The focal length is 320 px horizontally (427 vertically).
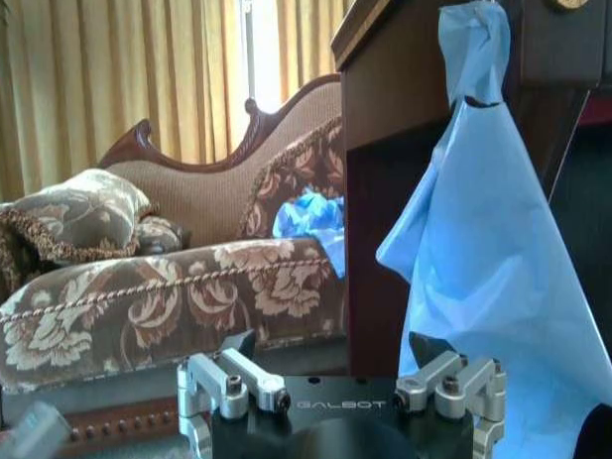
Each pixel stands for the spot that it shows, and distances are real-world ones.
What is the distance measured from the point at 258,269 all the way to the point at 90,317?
437mm

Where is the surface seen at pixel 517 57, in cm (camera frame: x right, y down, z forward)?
(16.4, -10.1, 24.6)

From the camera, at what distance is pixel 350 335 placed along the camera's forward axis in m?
0.658

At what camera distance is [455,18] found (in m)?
0.264

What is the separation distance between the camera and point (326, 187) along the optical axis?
5.179 feet

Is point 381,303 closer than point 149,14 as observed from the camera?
Yes

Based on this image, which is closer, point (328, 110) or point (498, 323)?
point (498, 323)

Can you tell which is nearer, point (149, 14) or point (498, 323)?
point (498, 323)

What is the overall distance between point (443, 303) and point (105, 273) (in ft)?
2.940

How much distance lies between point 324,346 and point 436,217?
712 millimetres

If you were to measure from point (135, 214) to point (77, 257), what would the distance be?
1.593 ft

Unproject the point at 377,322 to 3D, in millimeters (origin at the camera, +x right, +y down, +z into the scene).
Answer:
(140, 137, 624)

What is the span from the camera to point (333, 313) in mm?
938

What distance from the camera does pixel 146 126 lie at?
1778mm

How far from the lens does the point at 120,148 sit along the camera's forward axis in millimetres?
1728

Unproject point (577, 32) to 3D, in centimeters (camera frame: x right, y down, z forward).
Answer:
(21.1, -11.5, 24.5)

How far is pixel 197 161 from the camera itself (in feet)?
7.535

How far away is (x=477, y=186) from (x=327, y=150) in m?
1.388

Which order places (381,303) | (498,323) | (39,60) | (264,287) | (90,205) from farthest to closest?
(39,60) → (90,205) → (264,287) → (381,303) → (498,323)

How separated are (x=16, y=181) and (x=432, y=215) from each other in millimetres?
2619

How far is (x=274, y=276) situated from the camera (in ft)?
3.033

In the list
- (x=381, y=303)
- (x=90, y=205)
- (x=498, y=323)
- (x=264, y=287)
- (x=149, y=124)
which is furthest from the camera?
(x=149, y=124)

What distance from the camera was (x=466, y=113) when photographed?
0.877ft
